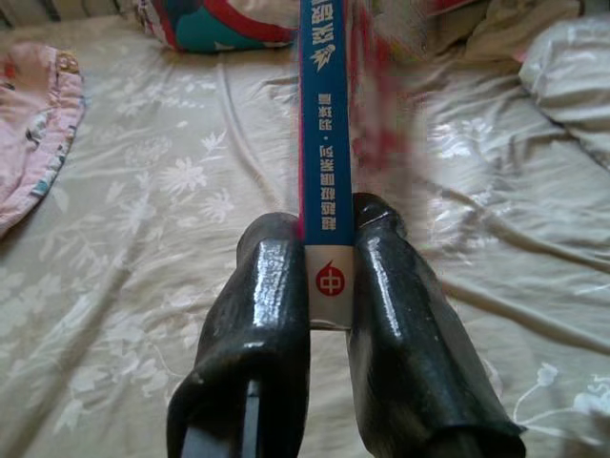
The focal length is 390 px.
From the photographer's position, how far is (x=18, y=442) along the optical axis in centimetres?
36.4

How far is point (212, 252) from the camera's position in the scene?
1.679 feet

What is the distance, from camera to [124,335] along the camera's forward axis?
439 mm

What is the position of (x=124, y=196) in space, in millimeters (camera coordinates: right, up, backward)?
(-286, 46, -611)

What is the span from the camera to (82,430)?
37.1cm

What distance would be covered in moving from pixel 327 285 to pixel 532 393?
0.371 meters

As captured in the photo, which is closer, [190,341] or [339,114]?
[339,114]

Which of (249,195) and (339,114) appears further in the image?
(249,195)

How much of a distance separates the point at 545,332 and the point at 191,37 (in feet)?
3.034

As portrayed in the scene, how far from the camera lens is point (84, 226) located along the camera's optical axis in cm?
57.0

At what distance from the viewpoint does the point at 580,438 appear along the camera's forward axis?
0.321 m

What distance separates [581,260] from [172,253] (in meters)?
0.510

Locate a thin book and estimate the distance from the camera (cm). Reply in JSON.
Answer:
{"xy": [324, 125], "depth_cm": 8.3}

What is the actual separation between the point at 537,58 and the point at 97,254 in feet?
2.537

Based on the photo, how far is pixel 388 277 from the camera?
6.5cm

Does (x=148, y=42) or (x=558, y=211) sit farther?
(x=148, y=42)

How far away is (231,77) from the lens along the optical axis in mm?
850

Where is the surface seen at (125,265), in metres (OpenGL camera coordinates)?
(-0.237, -0.055, -0.509)
